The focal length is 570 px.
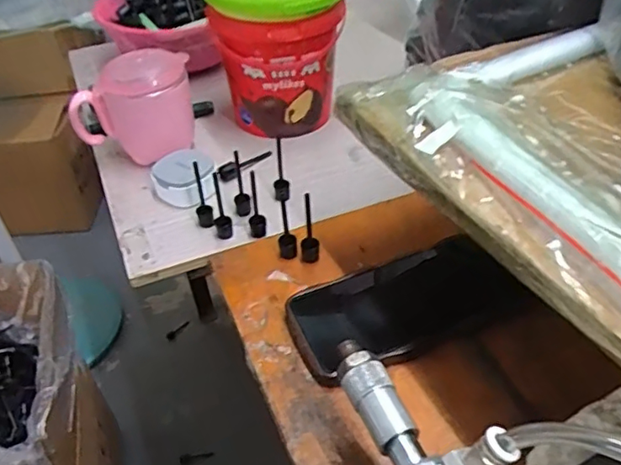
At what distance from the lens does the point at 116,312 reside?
1335 mm

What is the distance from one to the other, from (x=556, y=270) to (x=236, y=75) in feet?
1.314

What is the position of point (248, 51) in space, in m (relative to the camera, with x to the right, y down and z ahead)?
(-0.057, -0.168, 0.529)

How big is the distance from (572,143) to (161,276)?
0.319 m

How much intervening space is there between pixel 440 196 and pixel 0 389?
75.8cm

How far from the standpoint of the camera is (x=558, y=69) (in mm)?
384

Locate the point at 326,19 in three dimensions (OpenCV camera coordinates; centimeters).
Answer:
(1.5, -19.6, 52.5)

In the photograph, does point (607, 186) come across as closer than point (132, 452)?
Yes

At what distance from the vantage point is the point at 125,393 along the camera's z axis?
121.6 centimetres

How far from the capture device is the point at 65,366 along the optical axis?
2.338 ft

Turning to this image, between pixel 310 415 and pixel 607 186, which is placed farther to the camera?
pixel 310 415

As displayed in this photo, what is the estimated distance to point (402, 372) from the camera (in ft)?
1.226

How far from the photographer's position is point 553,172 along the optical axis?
11.25 inches

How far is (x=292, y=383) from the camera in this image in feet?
1.220

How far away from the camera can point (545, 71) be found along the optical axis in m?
0.380

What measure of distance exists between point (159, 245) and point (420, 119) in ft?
0.841

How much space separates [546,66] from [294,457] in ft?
0.979

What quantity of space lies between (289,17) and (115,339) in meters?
1.021

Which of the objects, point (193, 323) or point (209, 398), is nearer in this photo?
point (209, 398)

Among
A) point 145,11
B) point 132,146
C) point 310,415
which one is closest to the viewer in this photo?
point 310,415

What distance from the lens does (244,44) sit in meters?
0.525

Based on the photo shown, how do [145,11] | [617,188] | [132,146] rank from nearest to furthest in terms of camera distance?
[617,188] → [132,146] → [145,11]

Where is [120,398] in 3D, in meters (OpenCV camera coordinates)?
(-0.403, 0.352, 1.210)
